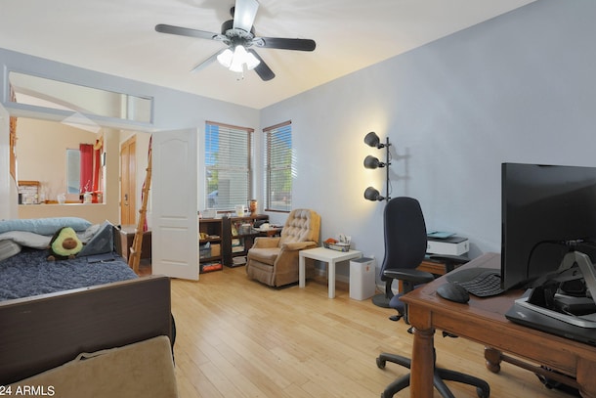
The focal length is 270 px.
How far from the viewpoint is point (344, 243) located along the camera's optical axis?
364 centimetres

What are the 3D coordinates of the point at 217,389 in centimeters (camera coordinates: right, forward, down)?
(-50, 169, 119)

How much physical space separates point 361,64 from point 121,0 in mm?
2540

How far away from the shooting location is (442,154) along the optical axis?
287cm

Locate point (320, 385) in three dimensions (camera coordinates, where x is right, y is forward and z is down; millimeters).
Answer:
(146, 1725, 1188)

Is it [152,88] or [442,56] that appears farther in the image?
[152,88]

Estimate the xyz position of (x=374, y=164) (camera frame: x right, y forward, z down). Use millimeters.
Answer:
(895, 3186, -400)

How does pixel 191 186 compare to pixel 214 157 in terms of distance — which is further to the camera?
pixel 214 157

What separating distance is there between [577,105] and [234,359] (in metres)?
3.27

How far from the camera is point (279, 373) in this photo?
1.84 meters

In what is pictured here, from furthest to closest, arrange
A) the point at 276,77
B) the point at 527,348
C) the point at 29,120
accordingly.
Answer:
the point at 29,120, the point at 276,77, the point at 527,348

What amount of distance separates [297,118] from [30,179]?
21.2ft

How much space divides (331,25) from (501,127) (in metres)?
1.84

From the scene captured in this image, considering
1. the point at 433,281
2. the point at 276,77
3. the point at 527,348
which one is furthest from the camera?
the point at 276,77

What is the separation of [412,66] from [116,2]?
2.93 meters

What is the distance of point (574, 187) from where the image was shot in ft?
3.34

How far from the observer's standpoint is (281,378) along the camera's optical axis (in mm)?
1786

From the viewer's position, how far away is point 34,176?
628 centimetres

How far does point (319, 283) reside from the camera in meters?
3.80

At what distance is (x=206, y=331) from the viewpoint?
241 centimetres

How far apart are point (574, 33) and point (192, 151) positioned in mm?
4092

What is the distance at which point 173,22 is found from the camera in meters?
2.63

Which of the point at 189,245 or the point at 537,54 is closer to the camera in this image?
the point at 537,54
